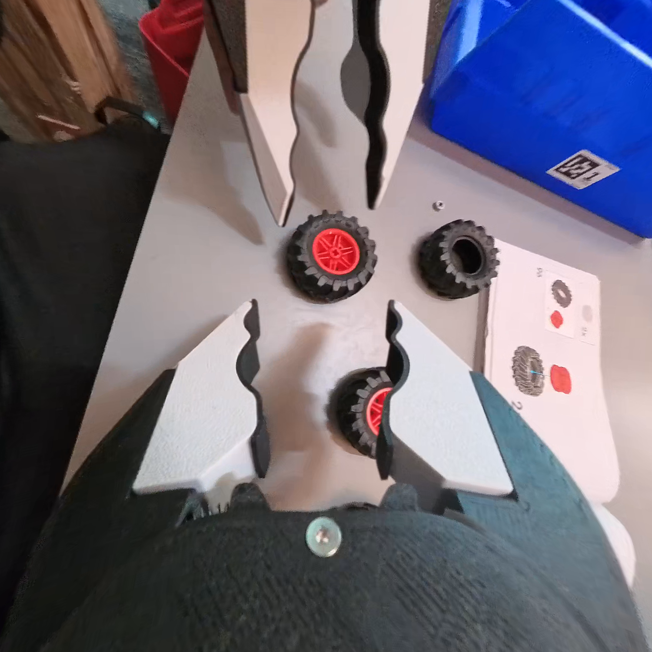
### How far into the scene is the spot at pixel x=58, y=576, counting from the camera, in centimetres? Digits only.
4.7

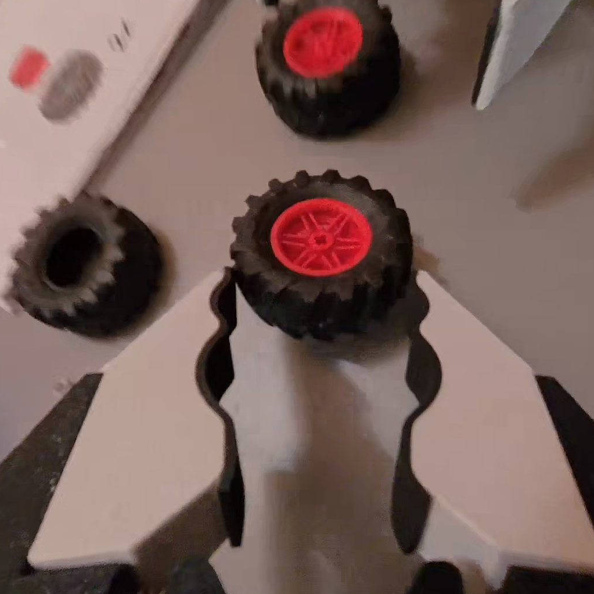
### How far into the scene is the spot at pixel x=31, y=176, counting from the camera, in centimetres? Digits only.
23.5

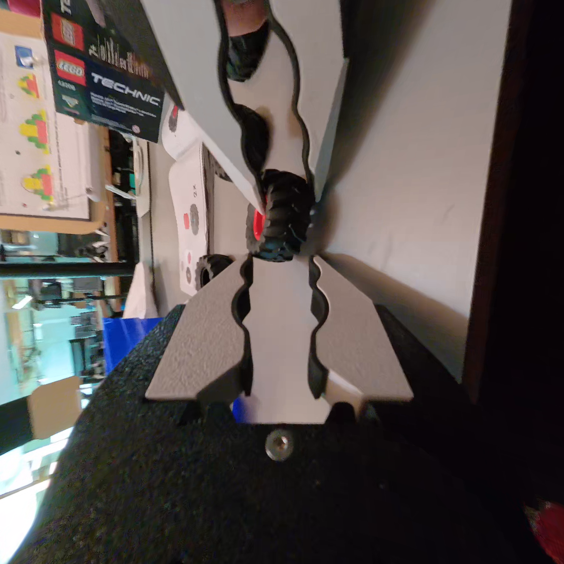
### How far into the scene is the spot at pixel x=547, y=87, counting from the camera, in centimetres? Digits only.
7.5

